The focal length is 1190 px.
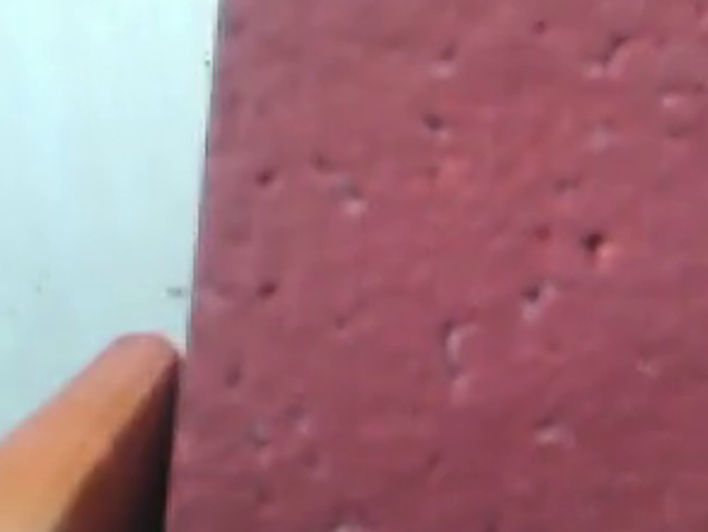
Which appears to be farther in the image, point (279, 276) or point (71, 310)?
point (71, 310)

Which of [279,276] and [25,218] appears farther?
[25,218]

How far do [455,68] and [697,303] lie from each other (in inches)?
0.93

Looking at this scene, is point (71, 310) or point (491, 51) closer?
point (491, 51)

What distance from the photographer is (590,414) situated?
0.278 feet

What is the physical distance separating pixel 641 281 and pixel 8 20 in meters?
0.332

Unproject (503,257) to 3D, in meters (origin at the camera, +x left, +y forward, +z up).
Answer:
(-0.010, 0.084, 0.001)

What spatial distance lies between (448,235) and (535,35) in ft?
0.050

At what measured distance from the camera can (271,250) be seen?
0.281ft

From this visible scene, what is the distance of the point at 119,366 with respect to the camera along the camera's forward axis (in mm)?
108

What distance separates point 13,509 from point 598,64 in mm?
50

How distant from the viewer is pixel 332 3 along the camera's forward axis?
0.082 meters

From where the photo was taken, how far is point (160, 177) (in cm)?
34.5

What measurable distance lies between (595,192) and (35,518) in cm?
4.4

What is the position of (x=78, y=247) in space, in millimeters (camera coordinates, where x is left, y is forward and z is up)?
(79, 357, 6)

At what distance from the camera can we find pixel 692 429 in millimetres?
85

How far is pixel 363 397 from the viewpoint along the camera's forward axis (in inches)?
3.41

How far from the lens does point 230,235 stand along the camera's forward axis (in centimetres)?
8.6

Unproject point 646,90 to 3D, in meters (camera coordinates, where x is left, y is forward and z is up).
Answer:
(-0.020, 0.081, 0.012)

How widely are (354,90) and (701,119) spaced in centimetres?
2.4

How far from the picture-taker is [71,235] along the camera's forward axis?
358 millimetres
